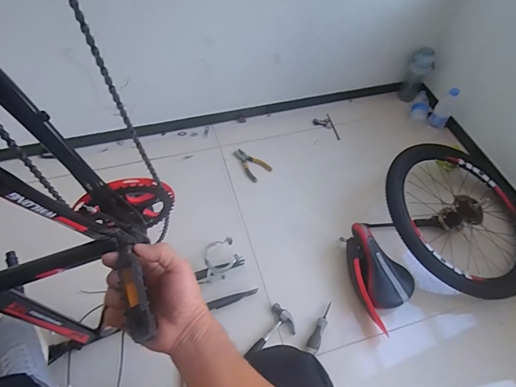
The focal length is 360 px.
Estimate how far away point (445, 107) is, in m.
1.324
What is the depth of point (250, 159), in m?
1.300
